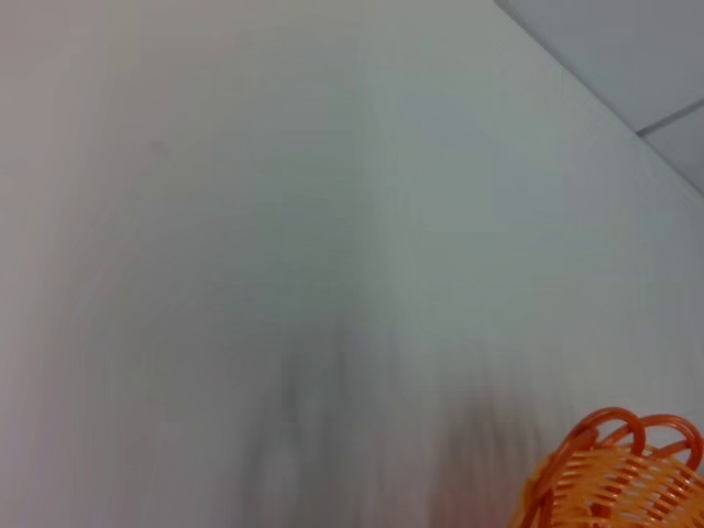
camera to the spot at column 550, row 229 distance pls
13.3 in
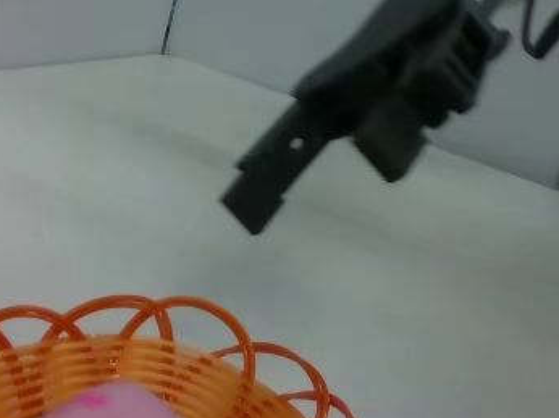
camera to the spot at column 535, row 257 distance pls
23.4 in
